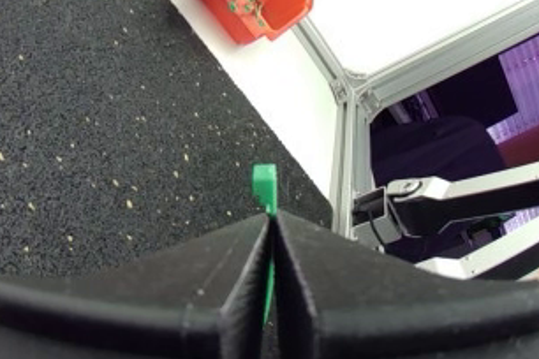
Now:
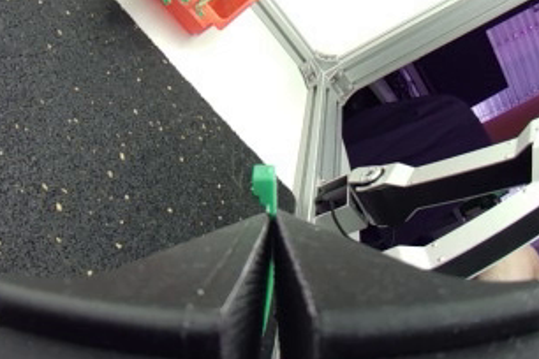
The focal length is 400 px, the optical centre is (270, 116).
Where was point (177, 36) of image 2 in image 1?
[226, 44]
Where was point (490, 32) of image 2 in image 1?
[502, 57]
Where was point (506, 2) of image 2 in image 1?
[528, 29]
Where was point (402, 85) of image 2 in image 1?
[416, 107]
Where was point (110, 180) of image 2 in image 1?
[176, 180]
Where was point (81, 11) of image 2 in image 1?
[144, 11]
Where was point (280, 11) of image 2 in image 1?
[314, 27]
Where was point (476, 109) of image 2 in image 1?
[491, 131]
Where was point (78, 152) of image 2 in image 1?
[146, 150]
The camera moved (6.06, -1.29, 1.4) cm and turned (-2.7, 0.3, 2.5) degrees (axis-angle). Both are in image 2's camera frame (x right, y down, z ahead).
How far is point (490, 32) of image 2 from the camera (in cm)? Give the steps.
In image 1: (502, 57)
Lens distortion: too large to triangulate
Estimated depth ≈ 242.8 cm
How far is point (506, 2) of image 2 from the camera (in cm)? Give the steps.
In image 1: (528, 29)
Lens distortion: too large to triangulate
Estimated depth ≈ 70.4 cm
